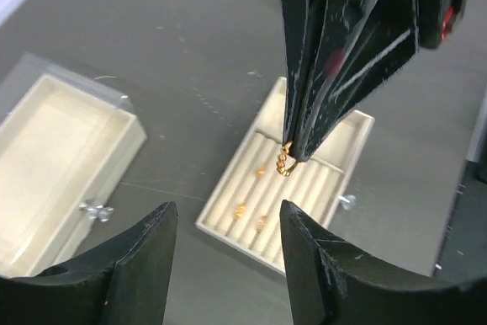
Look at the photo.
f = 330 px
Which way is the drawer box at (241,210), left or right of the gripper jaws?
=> Hmm, right.
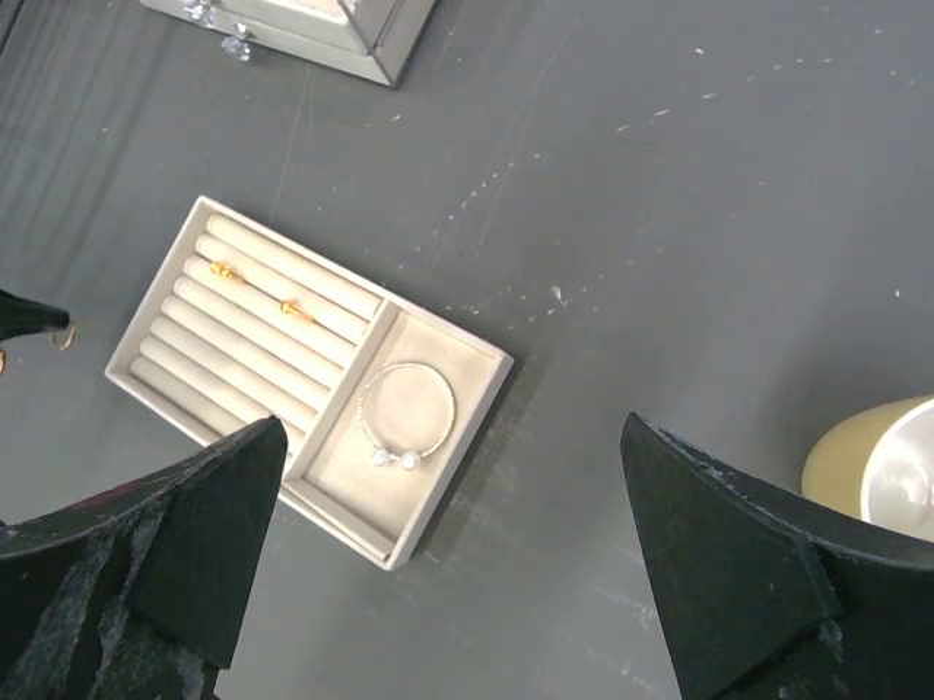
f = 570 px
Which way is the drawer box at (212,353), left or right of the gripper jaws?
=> Hmm, left.
